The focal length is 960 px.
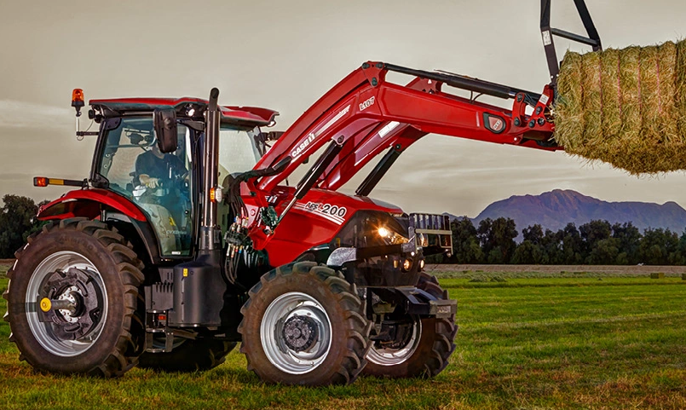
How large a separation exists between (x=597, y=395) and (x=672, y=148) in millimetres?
2537

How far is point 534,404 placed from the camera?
883 cm

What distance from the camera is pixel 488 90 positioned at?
9.75 meters

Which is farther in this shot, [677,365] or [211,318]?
[677,365]

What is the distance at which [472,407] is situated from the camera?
847 cm

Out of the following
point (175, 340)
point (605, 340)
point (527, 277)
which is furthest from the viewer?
point (527, 277)

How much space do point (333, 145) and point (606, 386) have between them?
12.8 ft

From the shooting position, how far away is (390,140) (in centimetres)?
1099

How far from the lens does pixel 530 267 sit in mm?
76257

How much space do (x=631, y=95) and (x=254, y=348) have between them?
4.35m

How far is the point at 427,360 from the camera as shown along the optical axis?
35.2 feet

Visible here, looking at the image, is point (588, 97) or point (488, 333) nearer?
point (588, 97)

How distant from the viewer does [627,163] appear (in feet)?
30.1

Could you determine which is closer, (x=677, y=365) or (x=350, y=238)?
(x=350, y=238)

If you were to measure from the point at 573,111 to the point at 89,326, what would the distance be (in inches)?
218

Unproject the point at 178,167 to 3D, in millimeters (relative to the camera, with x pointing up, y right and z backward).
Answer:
(406, -1782, -10424)

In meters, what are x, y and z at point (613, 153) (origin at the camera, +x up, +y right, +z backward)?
(0.48, 2.52, -8.93)

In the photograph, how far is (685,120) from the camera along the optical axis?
28.6ft

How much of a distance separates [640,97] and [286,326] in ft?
13.2

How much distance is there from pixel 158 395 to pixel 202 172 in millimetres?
2424

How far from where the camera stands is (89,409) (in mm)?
8293

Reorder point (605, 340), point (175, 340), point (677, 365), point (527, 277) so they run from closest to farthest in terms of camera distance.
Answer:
point (175, 340) → point (677, 365) → point (605, 340) → point (527, 277)

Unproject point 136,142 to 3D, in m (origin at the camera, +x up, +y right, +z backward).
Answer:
(0.70, -2.32, -10.81)
